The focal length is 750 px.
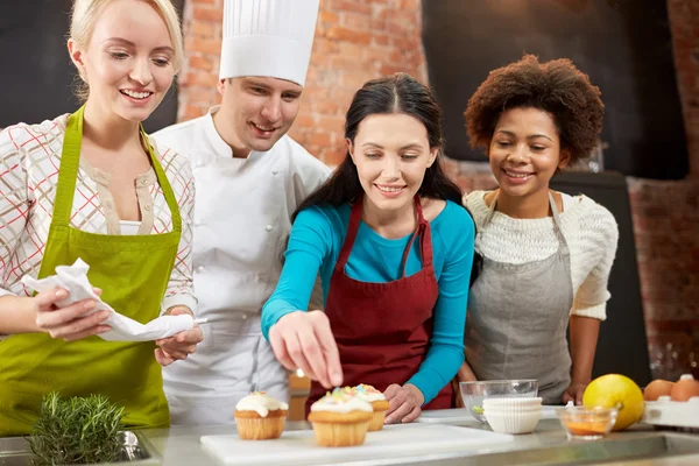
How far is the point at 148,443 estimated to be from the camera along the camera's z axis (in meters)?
1.31

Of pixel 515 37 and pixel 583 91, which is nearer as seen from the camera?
pixel 583 91

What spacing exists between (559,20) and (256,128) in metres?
3.36

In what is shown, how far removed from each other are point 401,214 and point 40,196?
91cm

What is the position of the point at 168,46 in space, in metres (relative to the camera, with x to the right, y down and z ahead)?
(-0.39, -0.40, 1.62)

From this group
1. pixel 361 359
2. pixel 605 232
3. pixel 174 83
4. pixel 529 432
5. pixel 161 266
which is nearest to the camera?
pixel 529 432

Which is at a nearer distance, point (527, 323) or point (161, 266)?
point (161, 266)

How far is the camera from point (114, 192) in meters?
1.61

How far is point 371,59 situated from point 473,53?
2.17ft

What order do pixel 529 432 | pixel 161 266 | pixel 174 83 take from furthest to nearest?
1. pixel 174 83
2. pixel 161 266
3. pixel 529 432

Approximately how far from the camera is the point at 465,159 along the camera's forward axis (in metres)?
4.42

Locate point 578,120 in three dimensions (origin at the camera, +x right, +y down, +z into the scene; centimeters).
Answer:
(72, -35, 236)

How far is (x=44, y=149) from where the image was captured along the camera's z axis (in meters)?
1.54

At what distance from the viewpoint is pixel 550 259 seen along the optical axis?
90.7 inches

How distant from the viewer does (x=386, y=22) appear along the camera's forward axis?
4.34 metres

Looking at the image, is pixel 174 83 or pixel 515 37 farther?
pixel 515 37

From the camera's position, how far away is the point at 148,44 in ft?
5.18

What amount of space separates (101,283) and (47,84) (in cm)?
222

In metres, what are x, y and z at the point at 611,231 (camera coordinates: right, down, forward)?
(0.83, -0.01, 2.37)

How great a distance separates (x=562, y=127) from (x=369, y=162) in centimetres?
82

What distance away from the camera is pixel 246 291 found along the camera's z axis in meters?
2.09

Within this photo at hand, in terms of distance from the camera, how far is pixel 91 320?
1229 mm

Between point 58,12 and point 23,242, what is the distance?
234 cm
